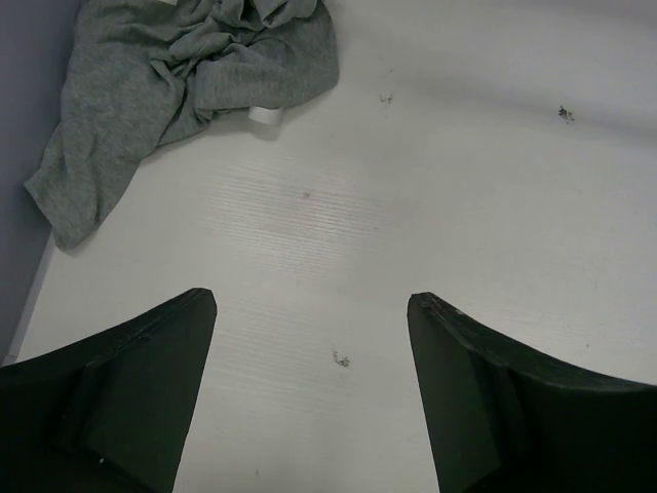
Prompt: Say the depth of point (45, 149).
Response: 38.6 centimeters

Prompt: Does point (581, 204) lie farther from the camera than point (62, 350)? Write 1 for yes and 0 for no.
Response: 1

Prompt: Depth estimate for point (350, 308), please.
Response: 36.9 centimeters

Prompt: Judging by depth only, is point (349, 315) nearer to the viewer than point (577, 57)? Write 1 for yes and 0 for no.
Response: 1

